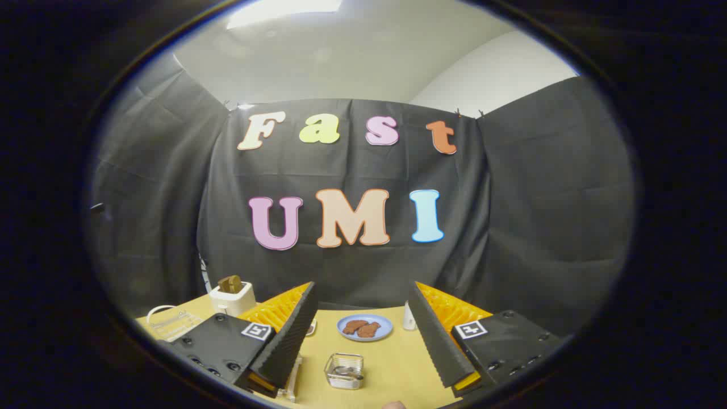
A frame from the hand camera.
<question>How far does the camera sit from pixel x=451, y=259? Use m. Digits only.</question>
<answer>0.834</answer>
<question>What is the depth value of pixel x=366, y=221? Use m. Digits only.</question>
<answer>0.859</answer>
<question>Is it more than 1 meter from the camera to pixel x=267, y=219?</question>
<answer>No.</answer>
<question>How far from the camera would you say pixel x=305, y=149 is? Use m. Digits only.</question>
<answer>0.904</answer>
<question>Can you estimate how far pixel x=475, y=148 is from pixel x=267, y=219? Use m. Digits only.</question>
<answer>1.257</answer>
